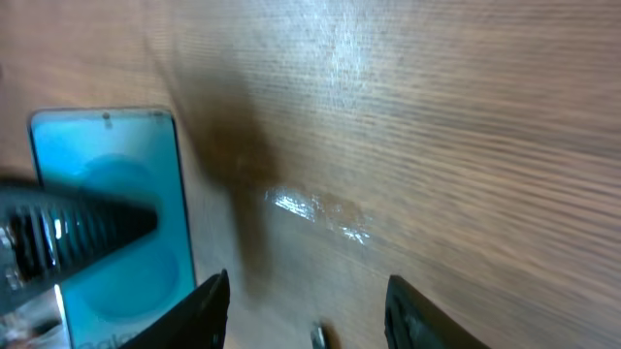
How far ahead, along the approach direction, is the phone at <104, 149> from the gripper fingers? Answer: 6.9 centimeters
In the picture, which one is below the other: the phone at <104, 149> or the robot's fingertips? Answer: The robot's fingertips
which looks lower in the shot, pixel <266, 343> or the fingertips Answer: Pixel <266, 343>
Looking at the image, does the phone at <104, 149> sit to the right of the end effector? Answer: No
